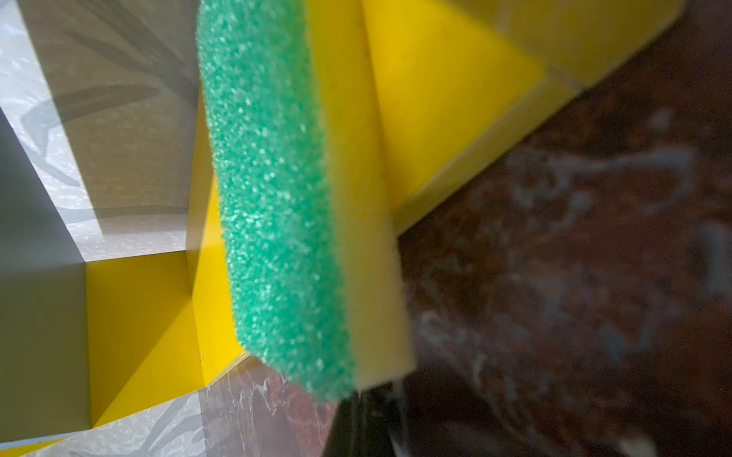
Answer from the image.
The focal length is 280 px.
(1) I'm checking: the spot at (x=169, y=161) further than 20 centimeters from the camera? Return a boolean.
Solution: True
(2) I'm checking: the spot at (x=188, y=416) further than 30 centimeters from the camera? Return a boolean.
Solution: True
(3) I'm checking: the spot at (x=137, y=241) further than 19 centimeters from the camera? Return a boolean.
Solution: True
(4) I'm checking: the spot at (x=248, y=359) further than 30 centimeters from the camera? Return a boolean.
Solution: False
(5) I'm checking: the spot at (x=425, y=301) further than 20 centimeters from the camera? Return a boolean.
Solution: False
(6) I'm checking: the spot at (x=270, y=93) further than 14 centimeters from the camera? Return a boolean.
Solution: False
